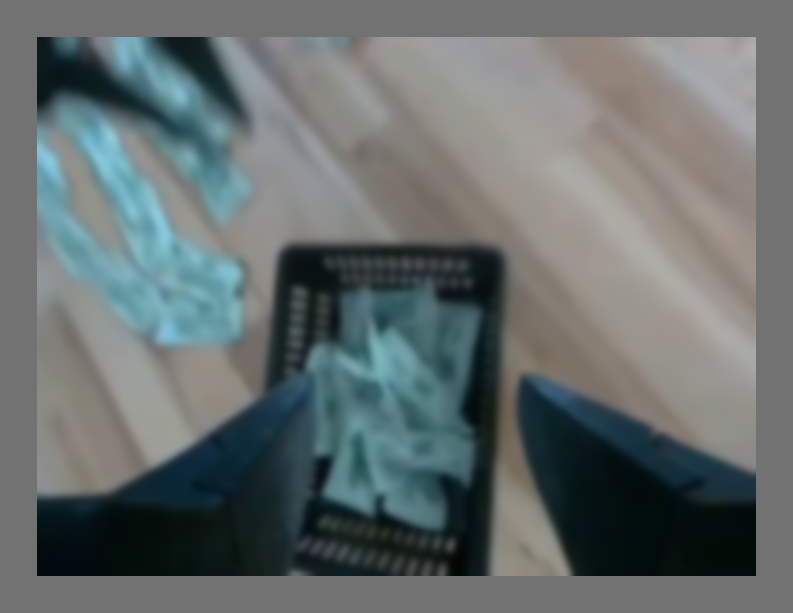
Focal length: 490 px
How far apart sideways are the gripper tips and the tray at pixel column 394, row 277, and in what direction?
0.3 centimetres left, more or less.
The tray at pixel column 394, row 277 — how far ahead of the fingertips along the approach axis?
Roughly 14.9 centimetres ahead of the tips.
